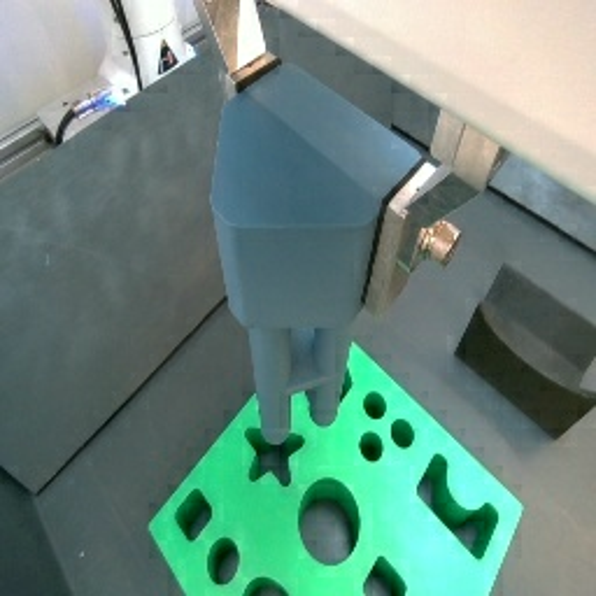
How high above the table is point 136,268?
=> approx. 76 millimeters
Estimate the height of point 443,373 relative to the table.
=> approx. 0 millimeters
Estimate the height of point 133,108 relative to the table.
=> approx. 163 millimeters
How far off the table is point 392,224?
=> approx. 289 millimeters
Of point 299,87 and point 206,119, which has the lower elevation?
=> point 206,119
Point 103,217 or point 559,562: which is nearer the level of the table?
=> point 559,562
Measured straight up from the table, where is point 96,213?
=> approx. 128 millimeters
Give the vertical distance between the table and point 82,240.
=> approx. 122 millimeters
